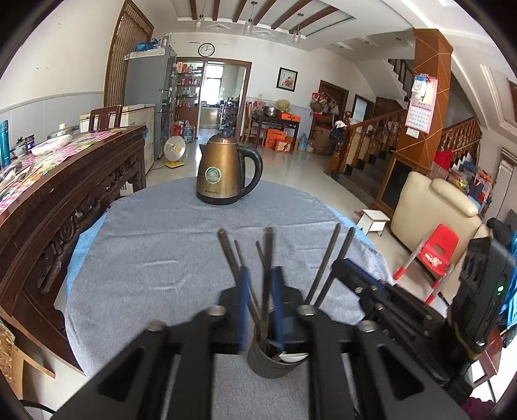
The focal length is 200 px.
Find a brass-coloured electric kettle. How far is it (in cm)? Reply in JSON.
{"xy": [221, 172], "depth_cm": 58.5}
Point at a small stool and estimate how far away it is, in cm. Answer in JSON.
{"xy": [372, 220], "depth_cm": 169.0}
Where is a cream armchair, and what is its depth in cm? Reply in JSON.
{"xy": [428, 203], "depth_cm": 131.9}
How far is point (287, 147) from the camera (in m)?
4.25
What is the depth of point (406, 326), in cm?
8.9
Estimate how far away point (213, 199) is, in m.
0.62
